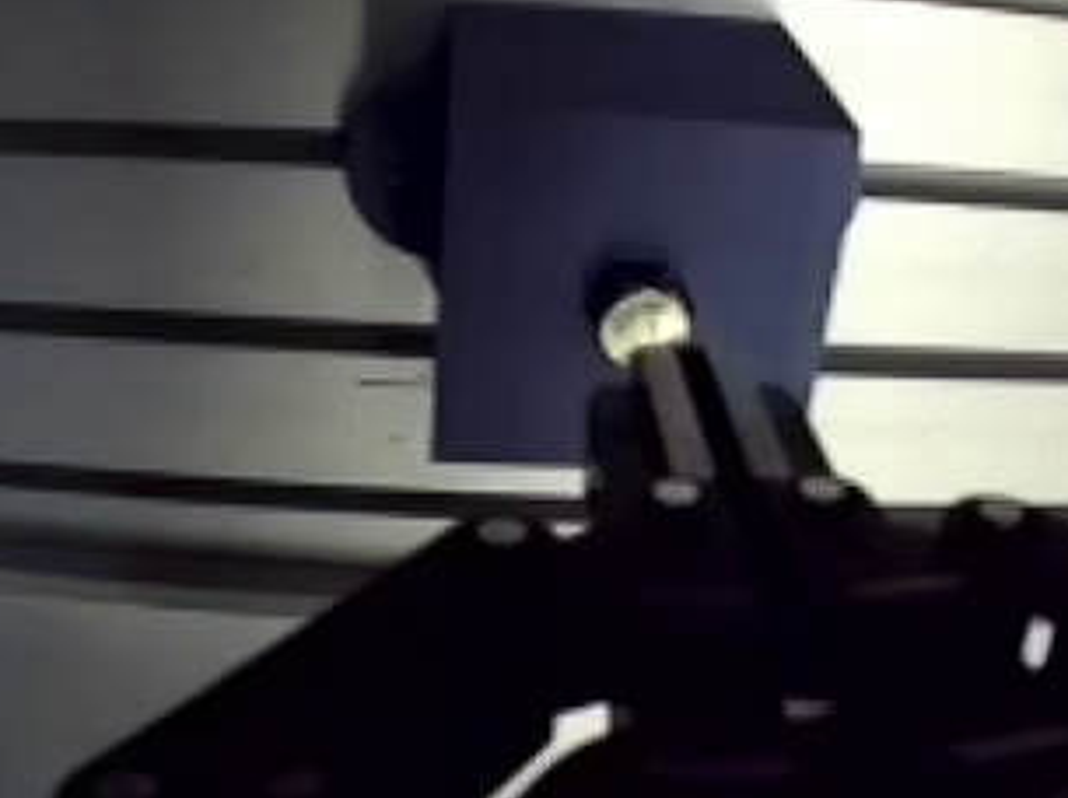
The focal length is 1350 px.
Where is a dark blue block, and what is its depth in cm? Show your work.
Position in the image: (653, 145)
Edge pixels: (444, 231), (839, 250)
Apparent size = sqrt((839 - 444)^2 + (250 - 231)^2) = 395 px
Real size ≈ 7.3 cm
Distance from the camera = focal length * real size / apparent size = 1350 * 7.3 / 395 = 24.9 cm
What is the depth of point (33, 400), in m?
0.34
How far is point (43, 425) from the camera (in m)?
0.35
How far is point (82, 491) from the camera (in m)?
0.36
